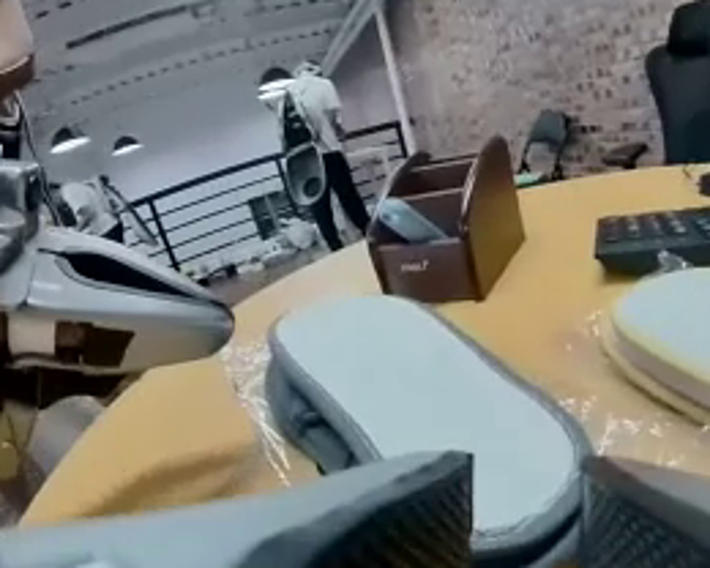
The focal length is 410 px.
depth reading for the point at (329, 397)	22 centimeters
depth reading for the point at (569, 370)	22 centimeters
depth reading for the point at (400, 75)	441 centimeters
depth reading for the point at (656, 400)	17 centimeters
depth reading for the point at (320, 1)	466 centimeters
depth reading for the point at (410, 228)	35 centimeters
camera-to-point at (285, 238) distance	436 centimeters
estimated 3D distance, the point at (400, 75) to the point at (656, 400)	489 centimeters
